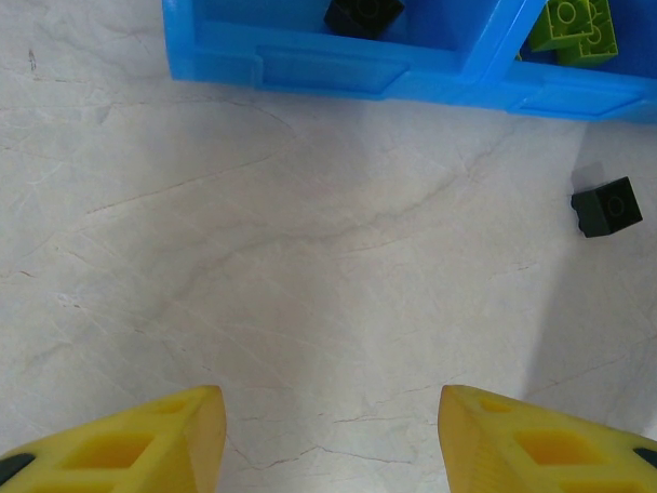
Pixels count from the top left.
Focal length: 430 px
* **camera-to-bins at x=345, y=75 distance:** 216 mm.
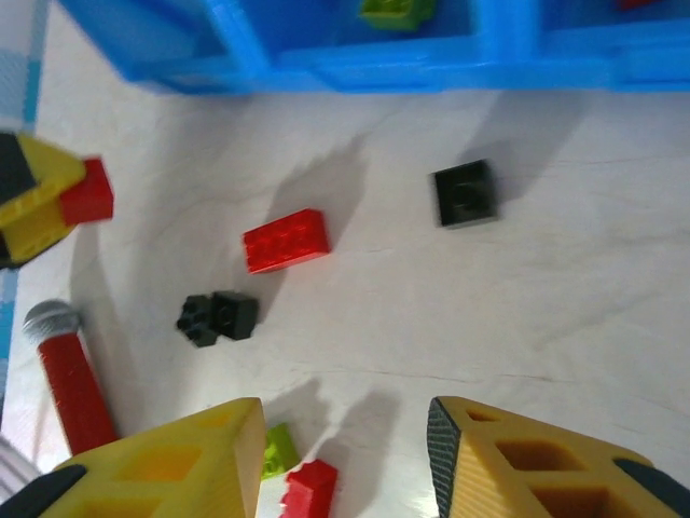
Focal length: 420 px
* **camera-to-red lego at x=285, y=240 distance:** 299 mm.
